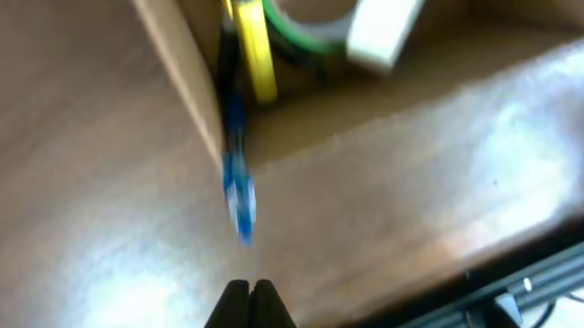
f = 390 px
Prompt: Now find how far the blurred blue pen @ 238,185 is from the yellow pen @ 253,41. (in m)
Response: Best guess: 0.091 metres.

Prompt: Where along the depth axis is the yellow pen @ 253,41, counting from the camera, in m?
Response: It's about 0.220 metres away.

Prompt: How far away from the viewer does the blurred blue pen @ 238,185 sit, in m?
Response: Estimated at 0.174 metres.

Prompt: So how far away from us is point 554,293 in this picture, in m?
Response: It's 0.395 metres away.

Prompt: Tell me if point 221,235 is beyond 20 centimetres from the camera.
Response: yes

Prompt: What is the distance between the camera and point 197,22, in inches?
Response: Close to 10.0 inches.

